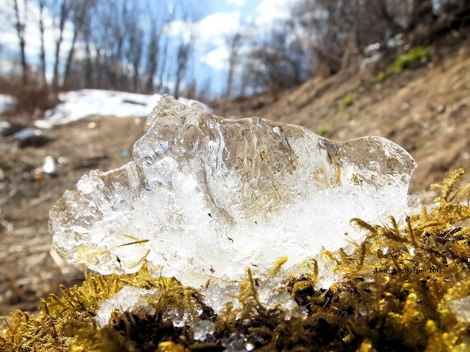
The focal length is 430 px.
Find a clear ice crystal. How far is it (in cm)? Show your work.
Pixel: (227, 197)
Edge pixels: (49, 223), (410, 172)
Size in pixels = √((410 − 49)² + (223 − 172)²) = 365 px
Real size ≈ 12.5 cm
Depth = focal length × real size ÷ size in pixels = 430 × 12.5 ÷ 365 = 14.7 cm
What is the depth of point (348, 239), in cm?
14.8
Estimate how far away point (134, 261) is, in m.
0.148
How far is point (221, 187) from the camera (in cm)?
14.9
